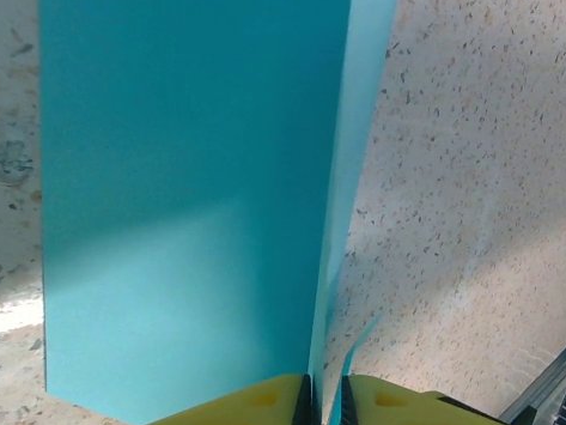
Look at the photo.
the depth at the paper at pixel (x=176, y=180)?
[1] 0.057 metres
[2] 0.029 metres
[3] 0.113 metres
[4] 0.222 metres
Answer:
3
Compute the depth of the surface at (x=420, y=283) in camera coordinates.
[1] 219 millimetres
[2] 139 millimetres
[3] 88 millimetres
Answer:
1
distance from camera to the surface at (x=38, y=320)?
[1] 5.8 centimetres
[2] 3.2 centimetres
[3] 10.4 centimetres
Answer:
3
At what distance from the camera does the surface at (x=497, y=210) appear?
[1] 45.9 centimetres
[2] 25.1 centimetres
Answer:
2
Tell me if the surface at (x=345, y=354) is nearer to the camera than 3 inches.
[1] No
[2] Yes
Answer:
1
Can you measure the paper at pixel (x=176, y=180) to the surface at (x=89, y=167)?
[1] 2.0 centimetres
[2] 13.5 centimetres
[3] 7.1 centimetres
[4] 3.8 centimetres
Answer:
1
